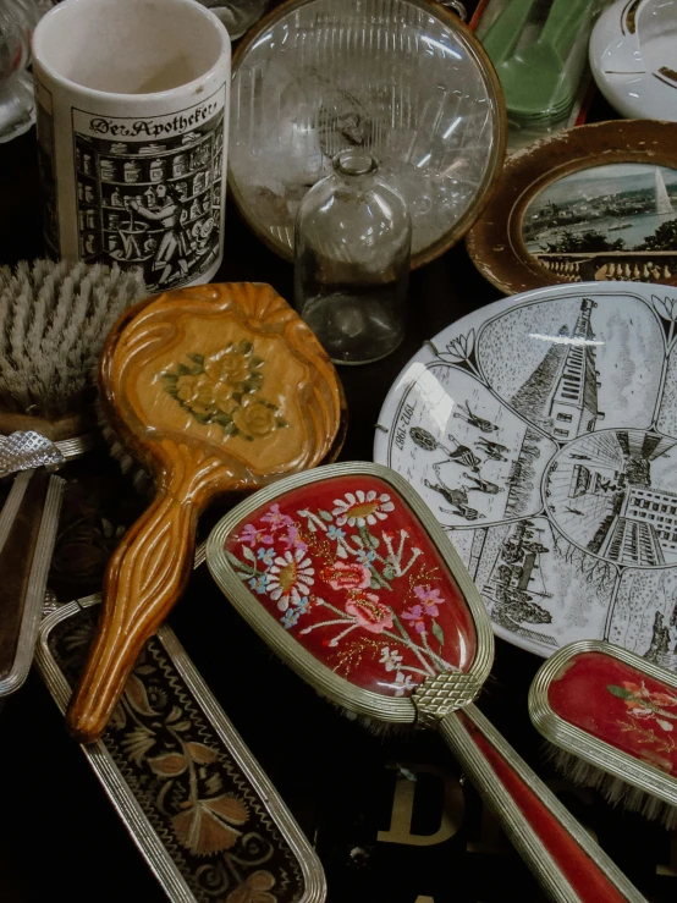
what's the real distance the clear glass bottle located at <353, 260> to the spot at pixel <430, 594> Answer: 22 centimetres.
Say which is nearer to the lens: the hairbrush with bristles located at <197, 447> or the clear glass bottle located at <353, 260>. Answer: The hairbrush with bristles.
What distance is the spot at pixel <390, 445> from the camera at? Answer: 71 centimetres.
